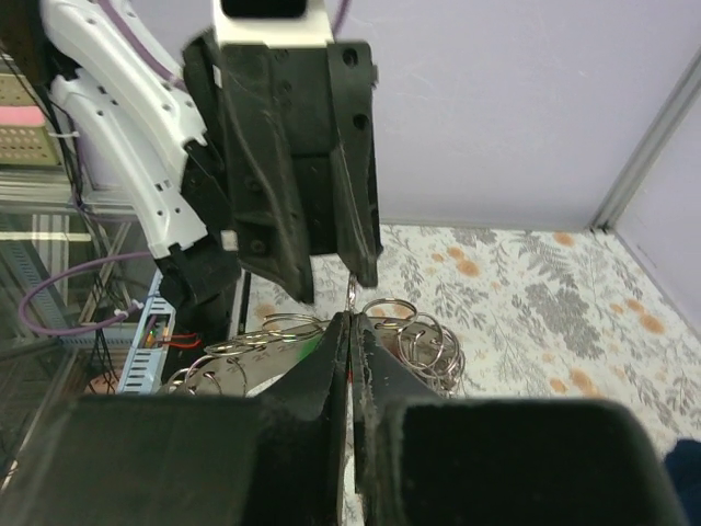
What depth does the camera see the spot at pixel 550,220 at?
Approximately 90 cm.
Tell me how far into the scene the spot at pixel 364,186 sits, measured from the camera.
The depth is 17 cm.
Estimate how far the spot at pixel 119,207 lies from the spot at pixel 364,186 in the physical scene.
~70 cm
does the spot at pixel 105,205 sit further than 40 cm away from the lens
Yes
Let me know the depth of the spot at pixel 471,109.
Estimated at 72 cm.
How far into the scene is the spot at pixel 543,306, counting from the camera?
I'd say 68 cm.
